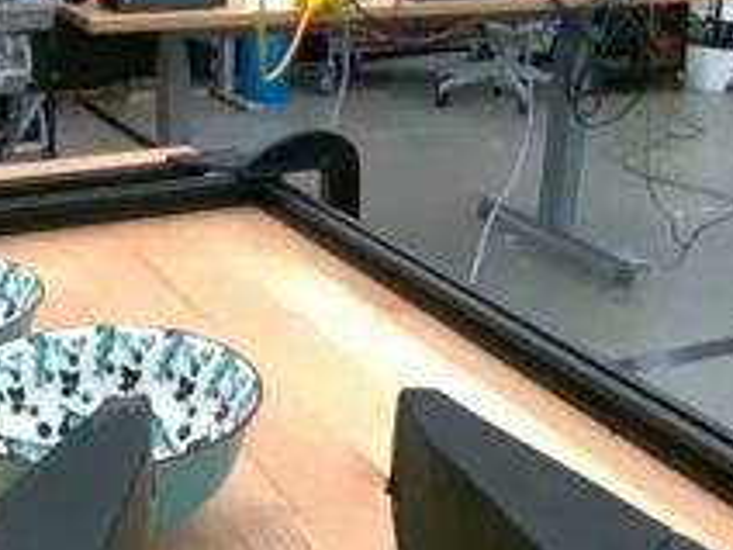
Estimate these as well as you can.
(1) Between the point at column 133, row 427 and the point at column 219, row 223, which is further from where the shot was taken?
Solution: point at column 219, row 223
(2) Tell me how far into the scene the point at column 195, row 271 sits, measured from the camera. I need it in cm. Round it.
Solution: 69
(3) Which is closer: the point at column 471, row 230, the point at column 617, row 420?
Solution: point at column 617, row 420
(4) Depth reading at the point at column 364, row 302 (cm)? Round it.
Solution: 66
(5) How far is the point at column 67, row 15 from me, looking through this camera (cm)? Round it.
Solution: 235
